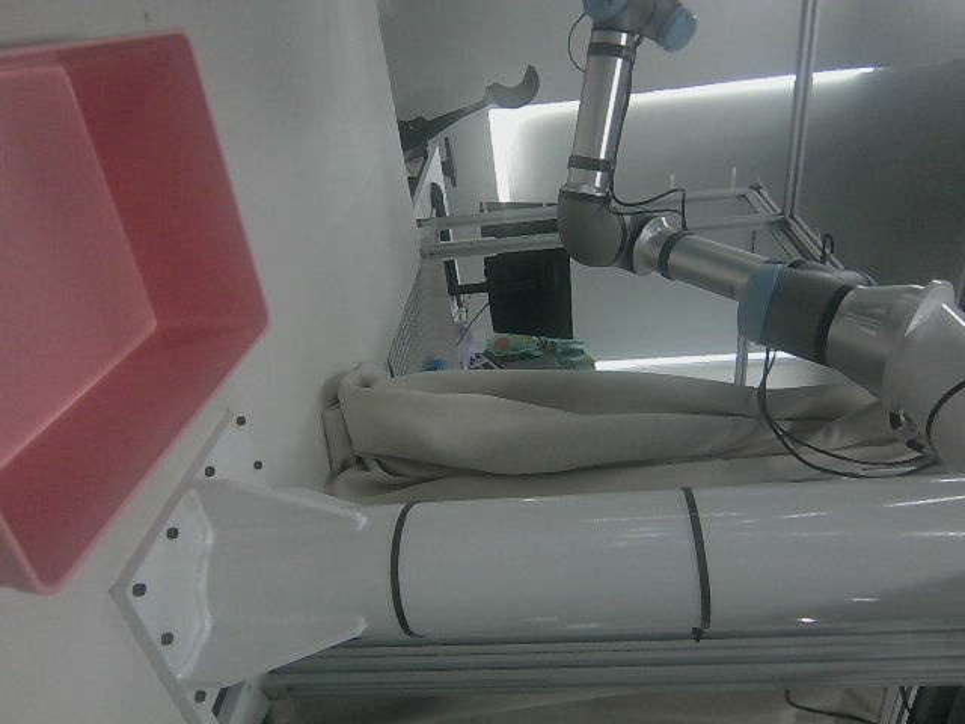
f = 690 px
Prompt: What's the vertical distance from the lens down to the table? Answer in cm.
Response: 35.8 cm

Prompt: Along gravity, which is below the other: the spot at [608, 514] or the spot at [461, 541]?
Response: The spot at [461, 541]

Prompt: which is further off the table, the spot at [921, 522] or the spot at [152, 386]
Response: The spot at [921, 522]

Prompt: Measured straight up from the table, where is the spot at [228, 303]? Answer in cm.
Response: 7.1 cm

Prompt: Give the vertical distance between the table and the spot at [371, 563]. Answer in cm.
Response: 17.1 cm

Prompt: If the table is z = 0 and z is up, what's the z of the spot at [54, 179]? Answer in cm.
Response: 0.0 cm

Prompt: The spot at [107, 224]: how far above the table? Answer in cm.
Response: 0.0 cm

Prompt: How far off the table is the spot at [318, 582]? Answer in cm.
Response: 12.3 cm

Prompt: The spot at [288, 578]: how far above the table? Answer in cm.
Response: 9.6 cm

